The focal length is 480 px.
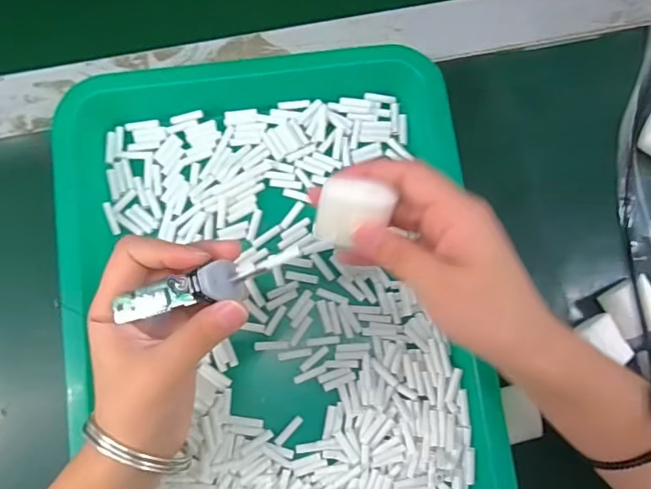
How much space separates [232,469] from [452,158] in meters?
0.25

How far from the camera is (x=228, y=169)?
347 mm

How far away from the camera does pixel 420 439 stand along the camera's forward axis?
0.30 m

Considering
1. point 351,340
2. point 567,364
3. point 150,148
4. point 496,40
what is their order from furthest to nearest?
1. point 496,40
2. point 150,148
3. point 351,340
4. point 567,364

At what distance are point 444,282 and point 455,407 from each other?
0.12 meters

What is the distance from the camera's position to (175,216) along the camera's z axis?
33.8 centimetres

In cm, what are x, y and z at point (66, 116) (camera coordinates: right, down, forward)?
(-16.9, -8.1, 32.5)

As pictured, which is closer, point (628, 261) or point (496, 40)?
point (628, 261)

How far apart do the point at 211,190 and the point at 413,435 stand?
21.3 cm

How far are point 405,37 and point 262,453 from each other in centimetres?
31.8

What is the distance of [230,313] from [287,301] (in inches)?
4.26

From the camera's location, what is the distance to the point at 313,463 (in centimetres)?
30.0

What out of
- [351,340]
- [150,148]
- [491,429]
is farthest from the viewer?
[150,148]

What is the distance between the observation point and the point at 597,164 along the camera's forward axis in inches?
14.16

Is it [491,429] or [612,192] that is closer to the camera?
[491,429]

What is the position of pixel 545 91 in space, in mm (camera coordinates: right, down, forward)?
(165, -113, 373)

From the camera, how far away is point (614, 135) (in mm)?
361

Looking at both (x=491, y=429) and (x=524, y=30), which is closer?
(x=491, y=429)

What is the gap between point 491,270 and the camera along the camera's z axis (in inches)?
8.59

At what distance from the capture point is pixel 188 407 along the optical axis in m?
0.26

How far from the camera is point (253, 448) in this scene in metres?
0.30

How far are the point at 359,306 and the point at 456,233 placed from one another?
0.12 m

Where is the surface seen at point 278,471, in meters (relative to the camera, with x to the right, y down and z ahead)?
(-0.030, 0.146, 0.296)
